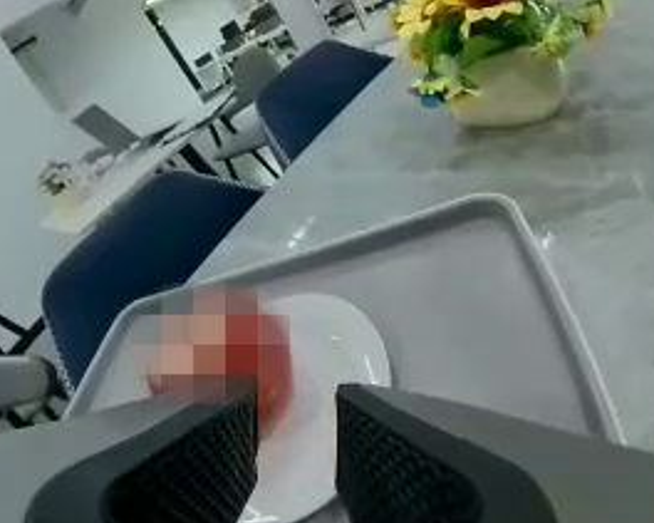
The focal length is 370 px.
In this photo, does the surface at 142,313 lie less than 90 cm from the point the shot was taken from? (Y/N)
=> Y
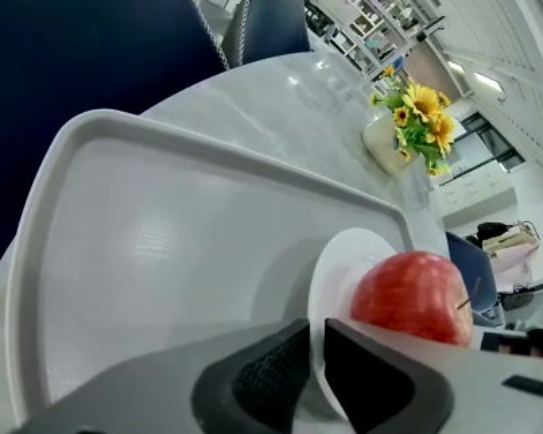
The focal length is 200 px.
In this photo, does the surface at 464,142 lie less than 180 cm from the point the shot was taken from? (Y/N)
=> N
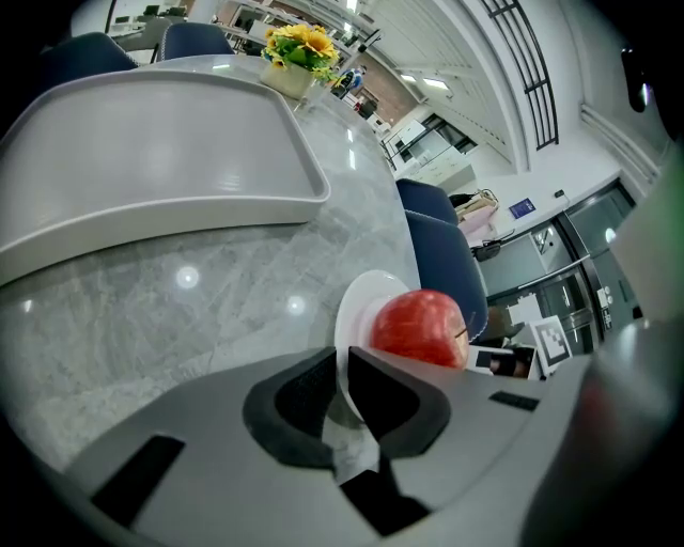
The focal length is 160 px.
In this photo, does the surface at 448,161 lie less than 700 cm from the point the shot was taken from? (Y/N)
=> Y
